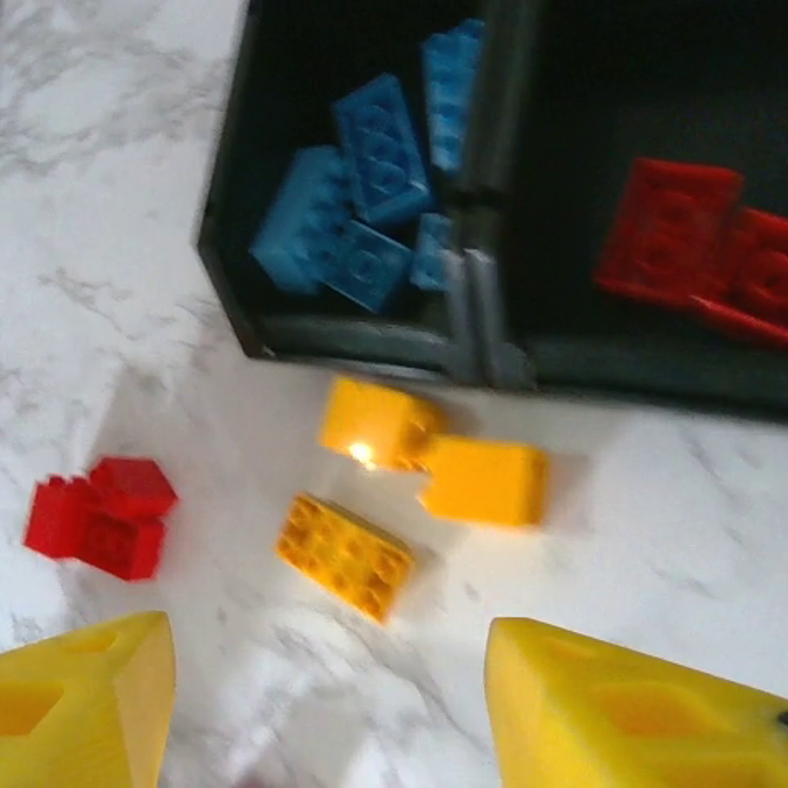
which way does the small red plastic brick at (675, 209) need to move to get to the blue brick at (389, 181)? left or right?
left
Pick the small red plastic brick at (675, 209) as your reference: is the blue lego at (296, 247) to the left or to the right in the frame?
left
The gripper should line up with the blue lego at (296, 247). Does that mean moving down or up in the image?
up
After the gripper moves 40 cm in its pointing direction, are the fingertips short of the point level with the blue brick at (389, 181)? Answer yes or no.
No
